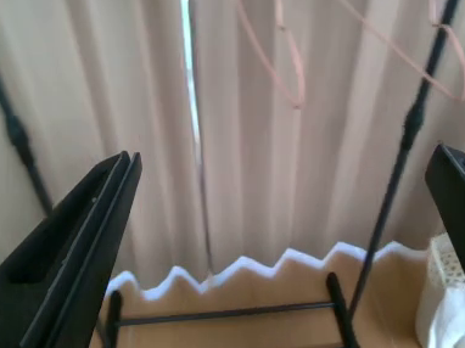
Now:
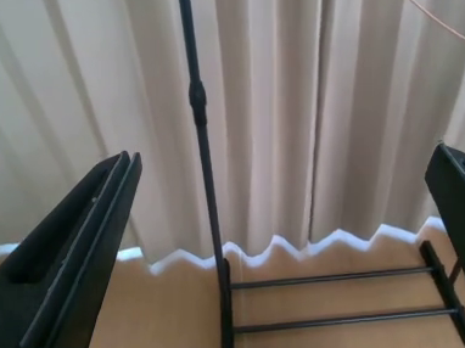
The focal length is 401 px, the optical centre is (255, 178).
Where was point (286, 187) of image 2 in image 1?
[179, 217]
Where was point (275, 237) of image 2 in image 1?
[175, 268]
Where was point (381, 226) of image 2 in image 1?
[286, 254]
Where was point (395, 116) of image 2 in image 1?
[287, 145]
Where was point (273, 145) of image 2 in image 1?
[158, 173]
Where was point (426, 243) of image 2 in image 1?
[331, 275]
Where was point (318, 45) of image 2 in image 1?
[189, 71]
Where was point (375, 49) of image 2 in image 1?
[256, 76]
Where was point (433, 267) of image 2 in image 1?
[336, 301]
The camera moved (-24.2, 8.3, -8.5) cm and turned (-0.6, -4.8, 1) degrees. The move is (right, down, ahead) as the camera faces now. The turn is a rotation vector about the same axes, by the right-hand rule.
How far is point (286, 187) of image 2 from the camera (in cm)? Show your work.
In image 1: (179, 217)
Lens distortion: small
With the camera's turn undone = (179, 217) rotated by (0.6, 4.8, -1) degrees = (214, 213)
Parallax in x = 214 - 286 = -72 px
Pixels from centre = 214 - 255 = -41 px
Depth = (focal length * move right - pixels from centre * move ahead) / parallax = (401 * (-24.2) - (-41) * (-8.5)) / (-72) = (-9704.2 - 348.5) / (-72) = -10052.7 / (-72) = 139.6 cm
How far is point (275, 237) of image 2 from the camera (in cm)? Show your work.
In image 1: (175, 268)
Lens distortion: small
With the camera's turn undone = (175, 268) rotated by (0.6, 4.8, -1) degrees = (211, 264)
Parallax in x = 211 - 275 = -64 px
Pixels from centre = 211 - 255 = -44 px
Depth = (focal length * move right - pixels from centre * move ahead) / parallax = (401 * (-24.2) - (-44) * (-8.5)) / (-64) = (-9704.2 - 374) / (-64) = -10078.2 / (-64) = 157.5 cm
